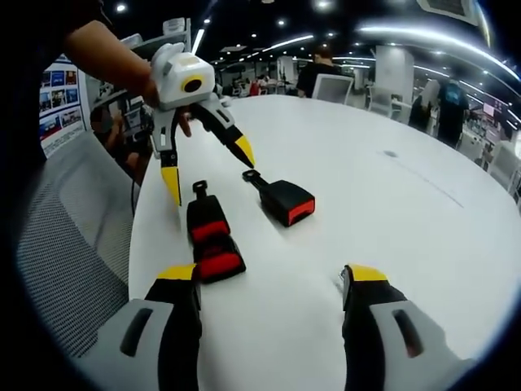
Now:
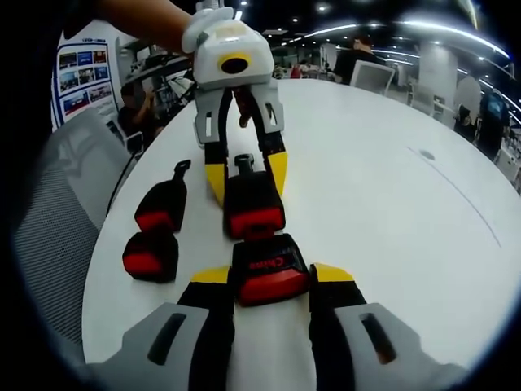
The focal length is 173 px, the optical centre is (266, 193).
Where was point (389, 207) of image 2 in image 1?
[366, 194]
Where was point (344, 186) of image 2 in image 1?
[333, 185]
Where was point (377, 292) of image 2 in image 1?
[375, 240]
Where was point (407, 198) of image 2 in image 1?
[377, 186]
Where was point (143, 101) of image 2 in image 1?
[111, 127]
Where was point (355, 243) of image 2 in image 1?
[352, 217]
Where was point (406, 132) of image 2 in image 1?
[369, 137]
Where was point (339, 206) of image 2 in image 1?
[334, 198]
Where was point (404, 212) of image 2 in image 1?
[377, 195]
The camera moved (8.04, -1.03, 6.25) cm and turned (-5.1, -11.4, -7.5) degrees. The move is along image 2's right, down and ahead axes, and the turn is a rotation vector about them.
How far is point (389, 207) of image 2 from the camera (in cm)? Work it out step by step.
Same point in image 1: (366, 194)
Lens distortion: too large to triangulate
Depth by eye ≈ 15.9 cm
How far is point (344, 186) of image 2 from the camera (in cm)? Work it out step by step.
Same point in image 1: (333, 185)
Lens distortion: too large to triangulate
Depth by eye ≈ 19.3 cm
